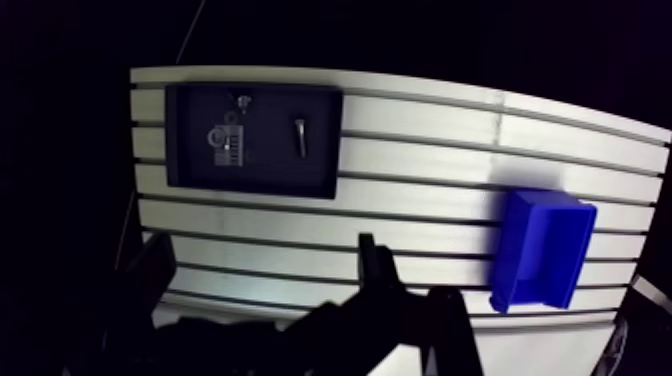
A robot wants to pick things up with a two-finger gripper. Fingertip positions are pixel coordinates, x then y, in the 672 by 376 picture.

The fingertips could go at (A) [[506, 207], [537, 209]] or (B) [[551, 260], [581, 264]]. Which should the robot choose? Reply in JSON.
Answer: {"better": "B", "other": "off_balance"}

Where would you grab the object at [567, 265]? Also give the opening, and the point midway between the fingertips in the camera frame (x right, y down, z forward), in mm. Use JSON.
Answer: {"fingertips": [[547, 216], [553, 179]], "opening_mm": 49, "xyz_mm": [272, 0, 422]}

